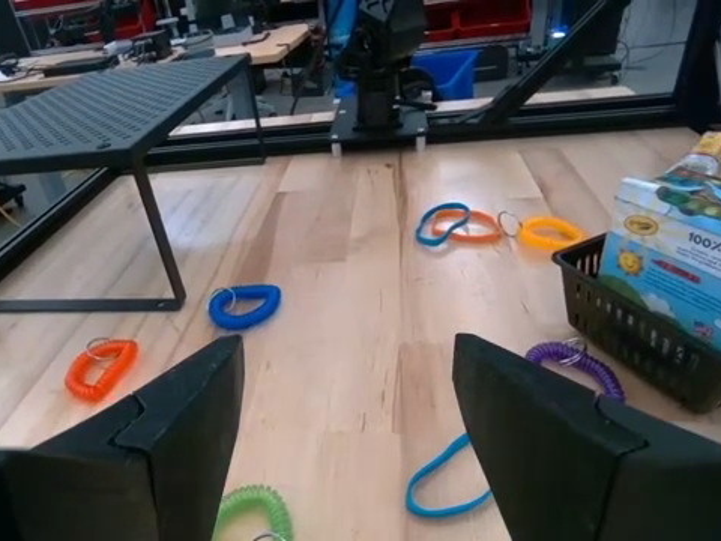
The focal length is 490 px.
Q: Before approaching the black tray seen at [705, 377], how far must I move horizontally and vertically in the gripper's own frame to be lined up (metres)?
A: It's 0.184 m right and 0.072 m down.
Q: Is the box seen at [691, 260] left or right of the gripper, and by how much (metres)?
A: Should be 0.171 m right.
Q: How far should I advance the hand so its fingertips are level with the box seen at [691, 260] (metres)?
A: About 0.120 m along the axis.
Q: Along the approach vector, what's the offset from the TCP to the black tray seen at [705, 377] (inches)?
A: 4.3 in forward.
